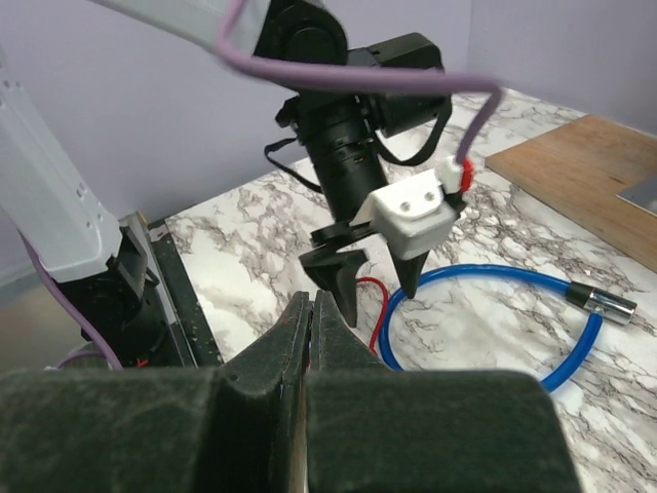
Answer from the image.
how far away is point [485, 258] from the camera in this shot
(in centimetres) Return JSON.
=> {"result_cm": 49.3}
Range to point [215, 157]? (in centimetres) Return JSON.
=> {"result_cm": 70.4}
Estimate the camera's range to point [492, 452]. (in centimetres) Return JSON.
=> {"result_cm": 3.0}
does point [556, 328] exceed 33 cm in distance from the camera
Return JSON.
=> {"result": true}
